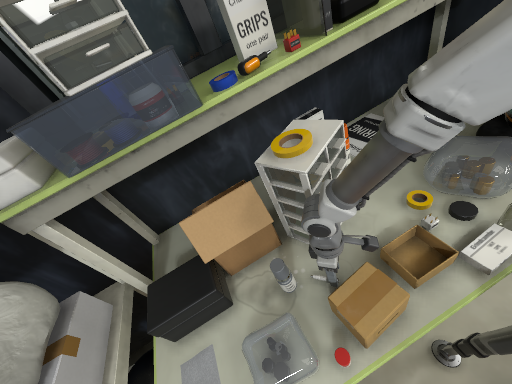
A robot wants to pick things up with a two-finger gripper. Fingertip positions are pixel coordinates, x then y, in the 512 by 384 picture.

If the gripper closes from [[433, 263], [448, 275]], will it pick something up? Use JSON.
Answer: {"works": true}

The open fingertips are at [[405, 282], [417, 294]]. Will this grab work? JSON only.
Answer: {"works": false, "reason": "slips"}

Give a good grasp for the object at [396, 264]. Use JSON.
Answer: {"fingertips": [[429, 264], [442, 281]]}

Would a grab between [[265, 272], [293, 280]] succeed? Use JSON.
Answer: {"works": true}

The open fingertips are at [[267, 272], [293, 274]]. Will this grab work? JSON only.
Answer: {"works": true}

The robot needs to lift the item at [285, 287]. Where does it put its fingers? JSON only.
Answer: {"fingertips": [[271, 278], [290, 265]]}

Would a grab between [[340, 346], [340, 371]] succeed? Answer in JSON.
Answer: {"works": true}

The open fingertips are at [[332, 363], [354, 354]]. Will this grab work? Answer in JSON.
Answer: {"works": true}

